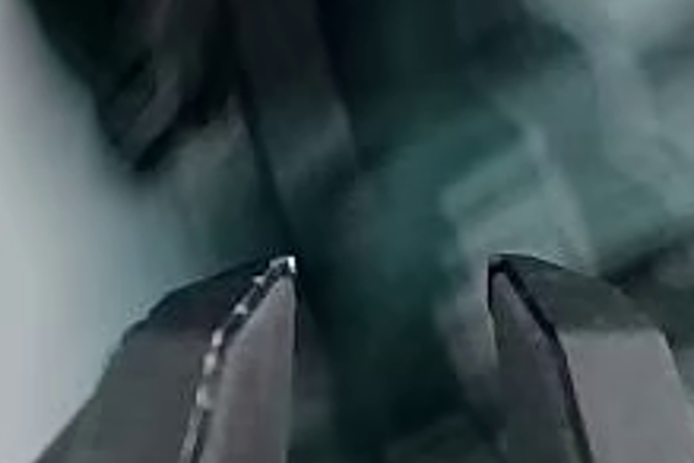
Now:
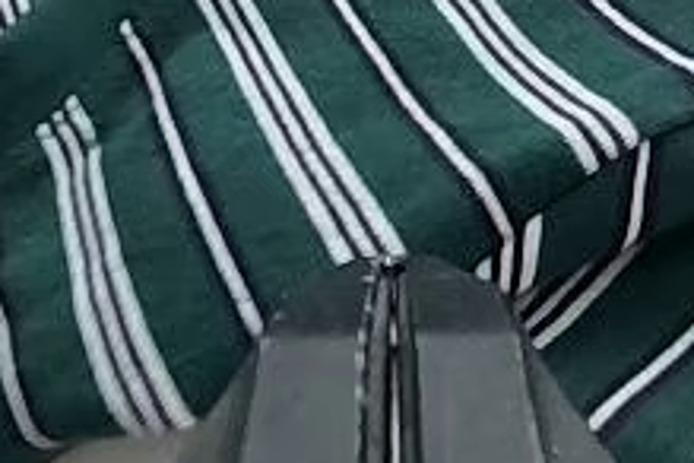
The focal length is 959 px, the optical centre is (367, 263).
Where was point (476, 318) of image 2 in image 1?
on the gripper
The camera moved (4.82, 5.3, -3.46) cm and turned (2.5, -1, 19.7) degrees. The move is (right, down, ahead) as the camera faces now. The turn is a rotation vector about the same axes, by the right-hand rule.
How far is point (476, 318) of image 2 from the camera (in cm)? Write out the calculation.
Match in image 1: it moves with the camera, so can't triangulate
Estimated depth ≈ 7.7 cm
